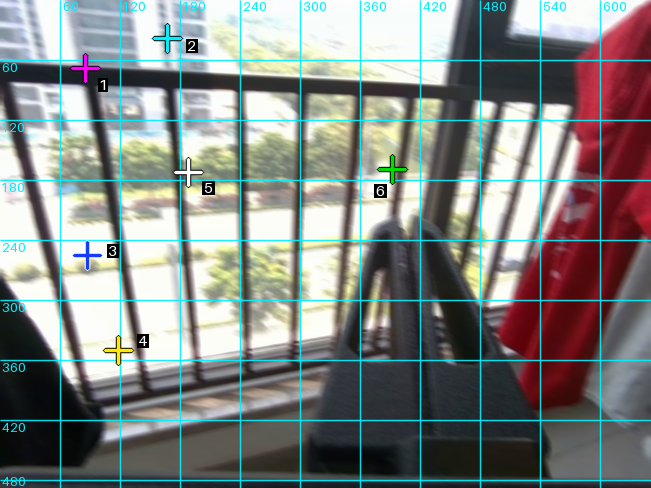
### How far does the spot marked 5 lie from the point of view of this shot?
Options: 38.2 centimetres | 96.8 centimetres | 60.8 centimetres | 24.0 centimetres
96.8 centimetres

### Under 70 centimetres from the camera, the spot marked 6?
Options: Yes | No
No

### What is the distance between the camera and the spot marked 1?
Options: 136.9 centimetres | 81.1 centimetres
81.1 centimetres

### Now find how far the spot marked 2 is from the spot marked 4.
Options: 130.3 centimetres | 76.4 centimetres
76.4 centimetres

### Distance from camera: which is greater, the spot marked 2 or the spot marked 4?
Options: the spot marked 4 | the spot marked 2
the spot marked 4

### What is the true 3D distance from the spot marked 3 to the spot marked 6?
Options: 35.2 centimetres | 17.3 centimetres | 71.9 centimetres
71.9 centimetres

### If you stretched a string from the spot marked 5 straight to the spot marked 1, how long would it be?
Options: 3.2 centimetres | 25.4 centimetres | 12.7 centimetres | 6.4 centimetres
25.4 centimetres

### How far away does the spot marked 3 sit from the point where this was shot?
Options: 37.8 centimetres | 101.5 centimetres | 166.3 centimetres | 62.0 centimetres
101.5 centimetres

